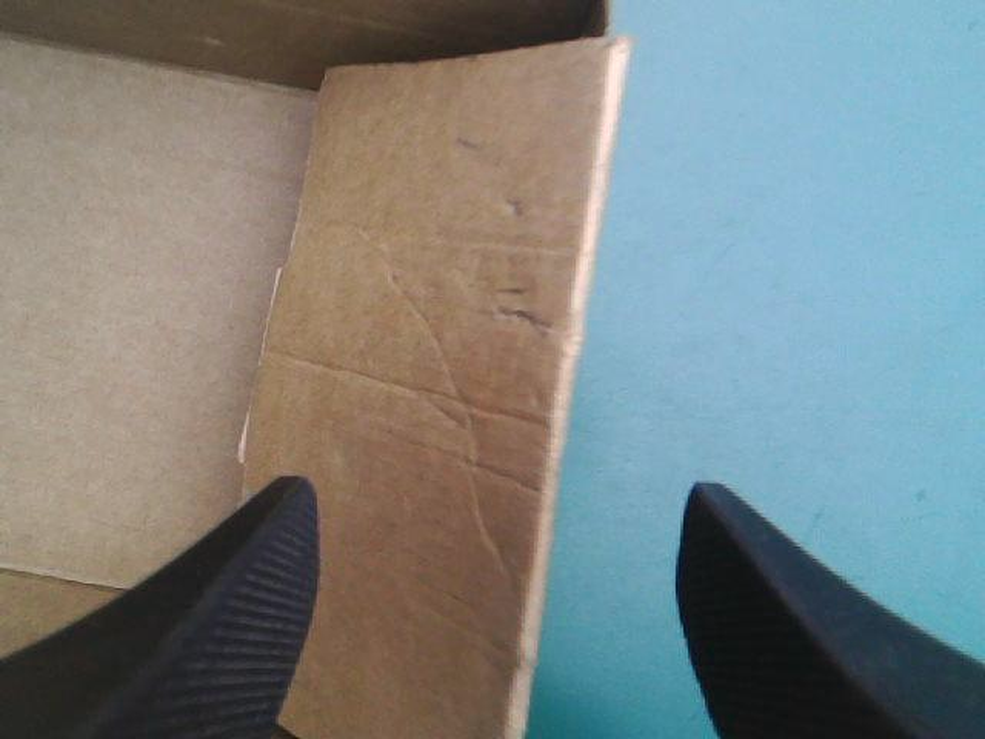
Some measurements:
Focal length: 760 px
The side offset from the fingertips to the brown cardboard box at column 419, row 347 works out to 1.8 centimetres left.
The gripper's vertical error to the brown cardboard box at column 419, row 347, expressed in its own frame, is 0.7 centimetres up.
The depth of the brown cardboard box at column 419, row 347 is 17.9 centimetres.
